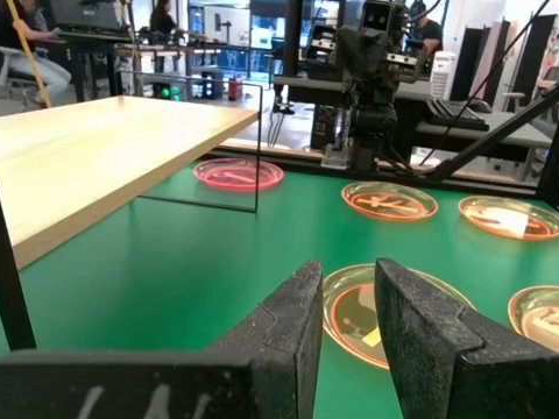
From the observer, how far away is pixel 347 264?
443 mm

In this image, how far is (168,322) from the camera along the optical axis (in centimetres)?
34.0

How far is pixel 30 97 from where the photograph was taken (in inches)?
160.23

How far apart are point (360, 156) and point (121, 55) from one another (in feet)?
13.933

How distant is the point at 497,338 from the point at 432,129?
1.053 meters

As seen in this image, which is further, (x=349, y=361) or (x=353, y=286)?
(x=353, y=286)

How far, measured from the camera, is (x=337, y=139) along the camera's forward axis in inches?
33.46

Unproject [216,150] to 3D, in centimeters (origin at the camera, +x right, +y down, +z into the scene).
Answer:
(-13.3, -12.5, 82.2)

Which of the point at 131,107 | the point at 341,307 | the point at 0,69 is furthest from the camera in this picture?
the point at 0,69

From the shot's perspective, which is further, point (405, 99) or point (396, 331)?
point (405, 99)

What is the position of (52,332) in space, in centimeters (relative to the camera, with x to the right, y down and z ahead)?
(-18.6, 10.2, 32.6)

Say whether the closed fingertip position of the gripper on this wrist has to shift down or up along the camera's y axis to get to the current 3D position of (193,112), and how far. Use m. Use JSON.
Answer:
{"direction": "up", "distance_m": 0.136}

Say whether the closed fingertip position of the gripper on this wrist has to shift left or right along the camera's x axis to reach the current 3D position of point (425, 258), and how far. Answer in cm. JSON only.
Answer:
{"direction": "right", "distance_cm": 16.6}

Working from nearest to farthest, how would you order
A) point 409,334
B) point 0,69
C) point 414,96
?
point 409,334 < point 414,96 < point 0,69

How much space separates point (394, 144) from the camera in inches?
41.72

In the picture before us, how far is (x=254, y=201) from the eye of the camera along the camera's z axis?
0.603m

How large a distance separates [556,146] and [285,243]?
0.566 meters

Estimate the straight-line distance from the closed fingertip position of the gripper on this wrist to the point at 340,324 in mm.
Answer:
249

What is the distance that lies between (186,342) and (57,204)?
16.7 centimetres

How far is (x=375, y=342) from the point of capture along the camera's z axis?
12.53 inches

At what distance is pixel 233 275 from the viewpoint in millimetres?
414

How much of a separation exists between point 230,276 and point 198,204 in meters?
0.201

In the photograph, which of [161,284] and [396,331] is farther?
[161,284]

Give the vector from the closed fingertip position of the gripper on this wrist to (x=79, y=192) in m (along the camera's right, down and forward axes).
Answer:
(-0.131, -0.030, 0.112)

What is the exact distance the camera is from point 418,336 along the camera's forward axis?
0.069m

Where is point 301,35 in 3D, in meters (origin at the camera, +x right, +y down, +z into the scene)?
(0.064, -0.503, 1.089)

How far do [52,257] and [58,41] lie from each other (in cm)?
414.6
